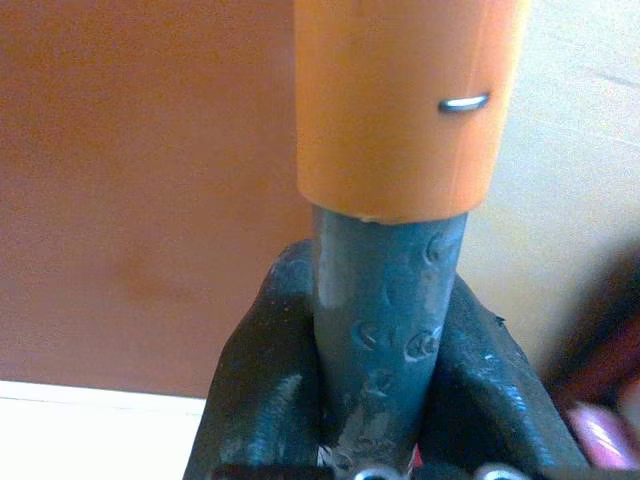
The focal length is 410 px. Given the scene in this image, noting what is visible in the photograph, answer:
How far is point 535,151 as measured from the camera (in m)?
0.59

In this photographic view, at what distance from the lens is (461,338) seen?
62mm

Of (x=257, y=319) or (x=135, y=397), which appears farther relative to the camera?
(x=135, y=397)

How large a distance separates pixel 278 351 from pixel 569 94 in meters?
0.62

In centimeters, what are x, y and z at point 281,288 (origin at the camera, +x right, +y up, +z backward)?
(-0.7, -0.8, -7.0)

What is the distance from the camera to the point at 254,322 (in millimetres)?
66

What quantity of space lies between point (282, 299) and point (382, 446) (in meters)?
0.03

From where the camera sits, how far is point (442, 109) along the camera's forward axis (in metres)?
0.05

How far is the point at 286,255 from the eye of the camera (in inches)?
3.08

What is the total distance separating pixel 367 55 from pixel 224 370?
48 millimetres

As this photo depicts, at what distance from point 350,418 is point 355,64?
5.3 cm

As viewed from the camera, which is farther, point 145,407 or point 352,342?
point 145,407

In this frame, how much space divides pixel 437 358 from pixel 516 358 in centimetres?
1.2

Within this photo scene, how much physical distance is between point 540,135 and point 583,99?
0.217ft

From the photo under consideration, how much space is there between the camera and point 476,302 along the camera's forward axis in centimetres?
7.0

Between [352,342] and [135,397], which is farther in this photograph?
[135,397]

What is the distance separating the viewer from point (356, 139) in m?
0.06

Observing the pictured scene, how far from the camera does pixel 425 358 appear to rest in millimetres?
60

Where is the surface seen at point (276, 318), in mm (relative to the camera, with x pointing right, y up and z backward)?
(-8, -13, -65)

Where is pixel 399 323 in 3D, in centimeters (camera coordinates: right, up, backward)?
(1.0, -1.2, -5.6)

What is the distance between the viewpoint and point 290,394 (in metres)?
0.06
